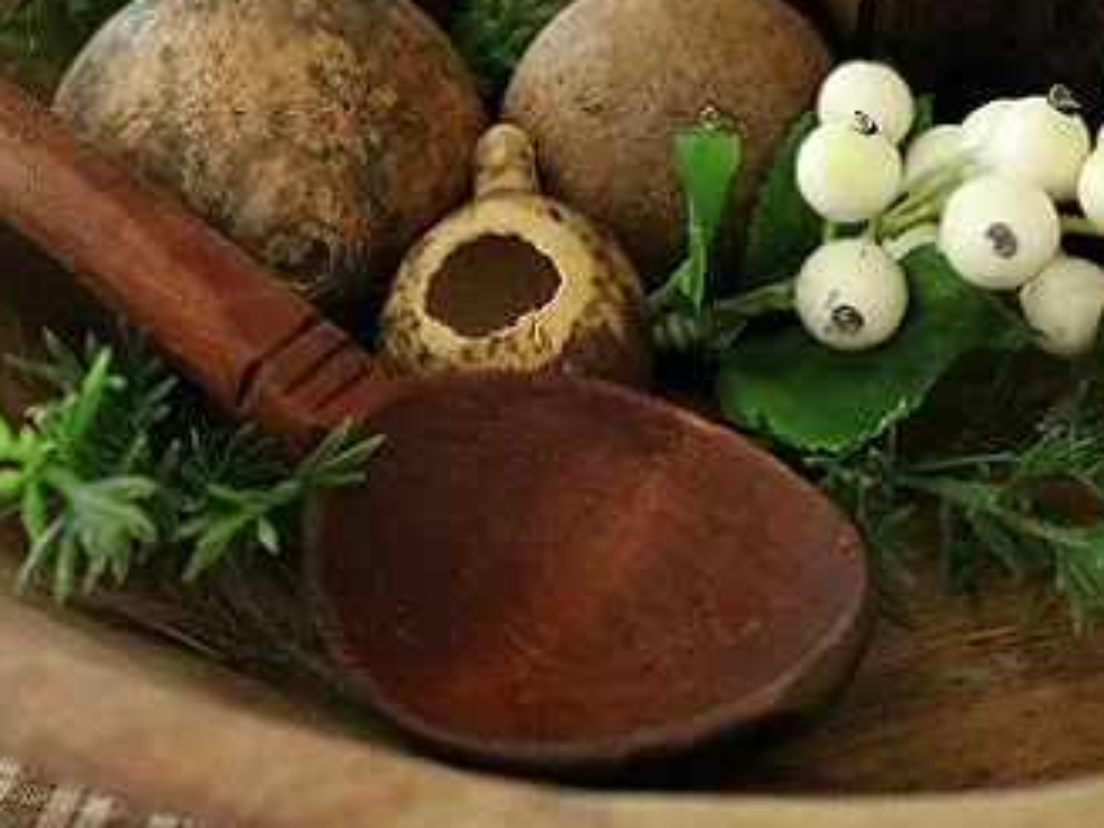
Measured from the camera, the spoon bowl seen at <577, 577> is 66.4 cm away.
